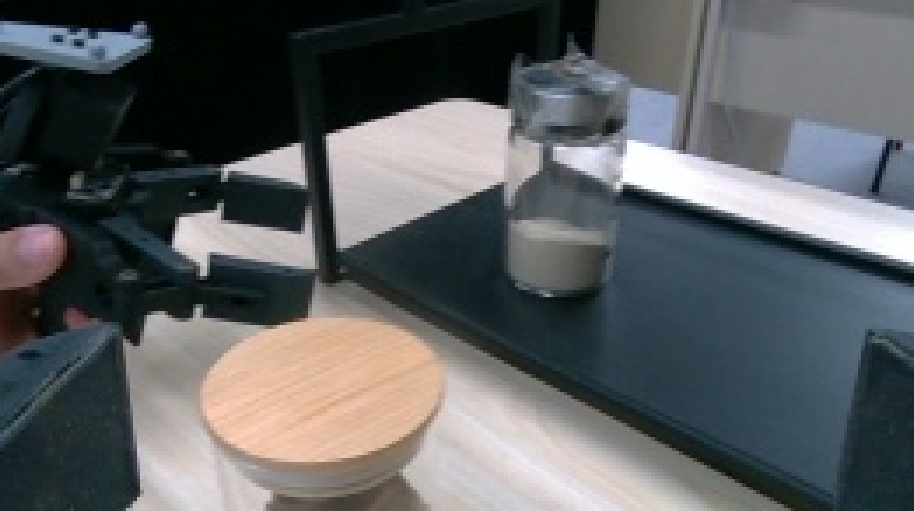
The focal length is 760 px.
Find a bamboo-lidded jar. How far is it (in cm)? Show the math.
Location: (323, 393)
Opposite edges: (225, 493), (418, 493)
Size in pixels = 418 − 225 = 193 px
Real size ≈ 5.2 cm
Depth = focal length × real size ÷ size in pixels = 760 × 5.2 ÷ 193 = 20.5 cm
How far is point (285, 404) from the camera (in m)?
0.20
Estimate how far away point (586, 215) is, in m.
0.37
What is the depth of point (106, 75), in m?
0.29
